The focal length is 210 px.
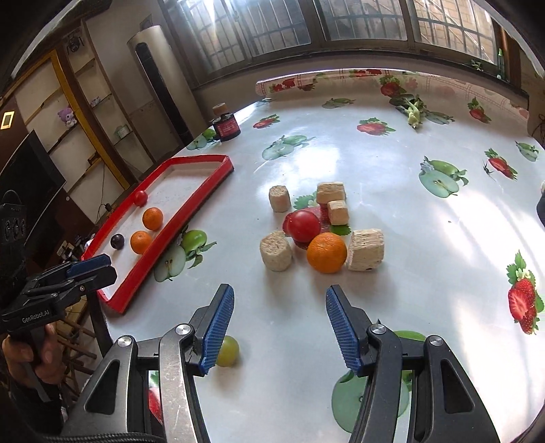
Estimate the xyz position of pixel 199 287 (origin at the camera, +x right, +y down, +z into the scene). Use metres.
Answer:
(-0.086, 0.058, 0.213)

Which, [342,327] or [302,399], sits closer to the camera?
[342,327]

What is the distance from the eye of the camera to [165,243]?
252 mm

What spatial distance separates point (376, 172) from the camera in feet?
0.819

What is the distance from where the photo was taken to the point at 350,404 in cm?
10.8

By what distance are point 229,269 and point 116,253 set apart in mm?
246

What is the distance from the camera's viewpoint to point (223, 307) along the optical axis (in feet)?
0.323

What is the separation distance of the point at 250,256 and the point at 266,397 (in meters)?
0.141

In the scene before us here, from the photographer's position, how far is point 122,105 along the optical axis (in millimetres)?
1274

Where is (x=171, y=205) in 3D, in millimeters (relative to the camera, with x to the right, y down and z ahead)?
(-186, -50, 330)

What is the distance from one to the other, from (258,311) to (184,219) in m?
0.176

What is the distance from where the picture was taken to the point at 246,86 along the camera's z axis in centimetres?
145.3

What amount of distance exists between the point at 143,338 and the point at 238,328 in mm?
126

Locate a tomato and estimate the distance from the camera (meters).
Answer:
(304, 225), 0.197 meters

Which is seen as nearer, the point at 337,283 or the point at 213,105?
the point at 337,283

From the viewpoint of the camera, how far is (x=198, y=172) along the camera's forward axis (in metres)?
0.385

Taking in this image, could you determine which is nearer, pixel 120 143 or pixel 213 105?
pixel 120 143

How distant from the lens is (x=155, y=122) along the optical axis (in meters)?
1.656

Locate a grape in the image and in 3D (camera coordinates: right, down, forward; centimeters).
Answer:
(227,351), at (-3.9, 9.1, 14.2)
